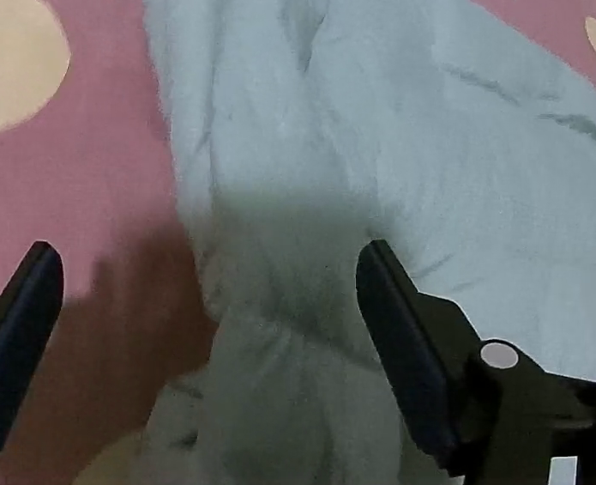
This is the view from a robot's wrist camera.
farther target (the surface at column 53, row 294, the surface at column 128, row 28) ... the surface at column 128, row 28
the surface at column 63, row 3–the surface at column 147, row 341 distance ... 14.2 cm
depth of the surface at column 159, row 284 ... 17.1 cm
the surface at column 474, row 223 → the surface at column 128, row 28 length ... 17.1 cm
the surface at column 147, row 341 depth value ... 16.3 cm
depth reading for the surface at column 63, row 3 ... 18.8 cm
